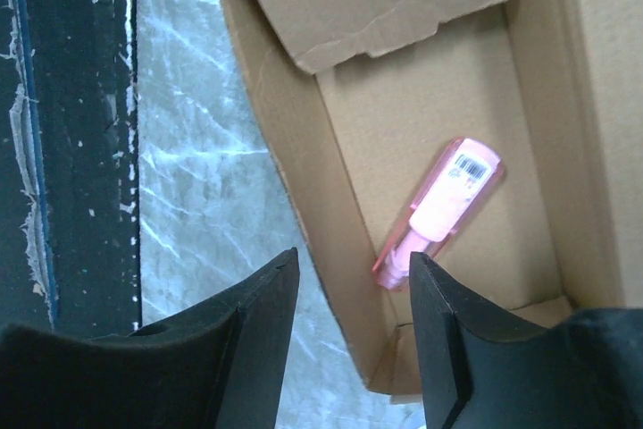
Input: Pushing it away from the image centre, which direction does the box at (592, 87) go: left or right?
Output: right
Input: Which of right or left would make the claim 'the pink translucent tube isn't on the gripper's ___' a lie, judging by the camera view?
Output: right
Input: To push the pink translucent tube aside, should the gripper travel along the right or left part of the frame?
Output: right
